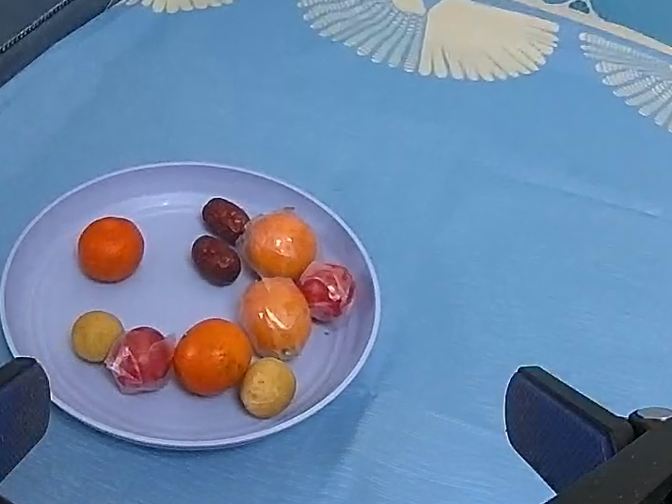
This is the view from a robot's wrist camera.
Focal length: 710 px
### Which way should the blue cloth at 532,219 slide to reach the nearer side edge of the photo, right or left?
right

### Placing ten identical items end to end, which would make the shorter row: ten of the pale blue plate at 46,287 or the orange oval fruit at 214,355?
the orange oval fruit

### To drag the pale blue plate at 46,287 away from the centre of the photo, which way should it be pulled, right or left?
left

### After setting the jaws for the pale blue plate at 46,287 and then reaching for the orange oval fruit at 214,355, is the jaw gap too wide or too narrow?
too wide

